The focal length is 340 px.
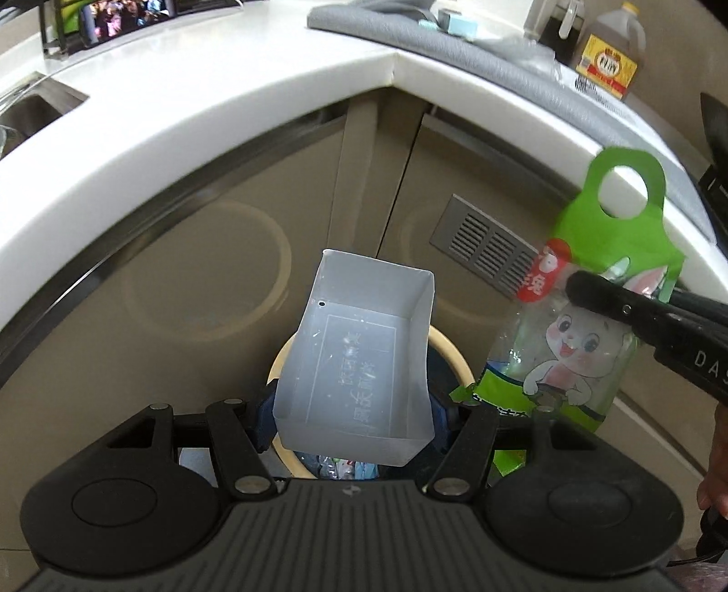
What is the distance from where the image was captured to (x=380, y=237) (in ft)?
1.518

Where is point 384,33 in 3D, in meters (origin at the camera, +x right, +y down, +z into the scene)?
(0.032, -0.271, 0.257)

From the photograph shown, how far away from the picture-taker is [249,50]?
0.216 meters

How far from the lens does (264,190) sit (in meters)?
0.257

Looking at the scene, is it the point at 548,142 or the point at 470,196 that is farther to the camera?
the point at 470,196

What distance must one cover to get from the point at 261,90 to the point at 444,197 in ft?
0.812

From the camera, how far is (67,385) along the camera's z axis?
0.552 ft

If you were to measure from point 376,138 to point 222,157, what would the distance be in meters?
0.215

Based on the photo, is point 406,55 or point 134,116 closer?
point 134,116

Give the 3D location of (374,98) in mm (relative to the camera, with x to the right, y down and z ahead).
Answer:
(23, -215, 306)

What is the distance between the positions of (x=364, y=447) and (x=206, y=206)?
0.185 meters

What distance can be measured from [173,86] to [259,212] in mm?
130

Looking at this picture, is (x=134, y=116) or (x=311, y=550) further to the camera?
(x=134, y=116)

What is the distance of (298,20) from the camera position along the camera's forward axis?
0.312 meters

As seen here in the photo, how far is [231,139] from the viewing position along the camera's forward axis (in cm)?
18.2

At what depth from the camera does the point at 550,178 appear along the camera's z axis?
0.889 ft

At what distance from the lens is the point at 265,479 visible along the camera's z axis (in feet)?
0.206
